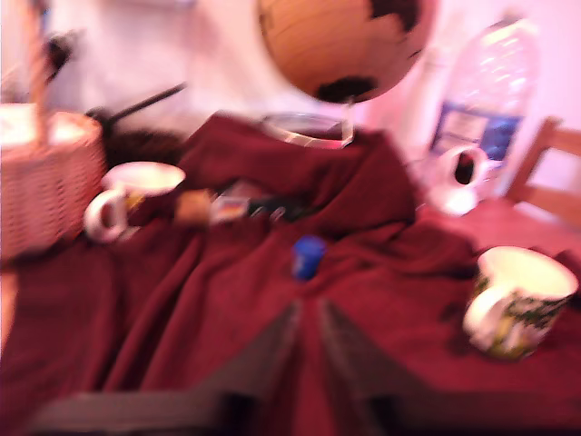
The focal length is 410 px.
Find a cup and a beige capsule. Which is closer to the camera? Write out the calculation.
Cup: at (518, 300), depth ≈ 37.4 cm
Beige capsule: at (192, 207), depth ≈ 51.3 cm
Comparison: 37.4 < 51.3
Closer: cup
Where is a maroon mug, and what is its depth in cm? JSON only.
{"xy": [122, 195], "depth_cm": 44.5}
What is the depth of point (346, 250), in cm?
52.3
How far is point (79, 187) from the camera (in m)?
0.45
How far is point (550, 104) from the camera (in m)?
0.89
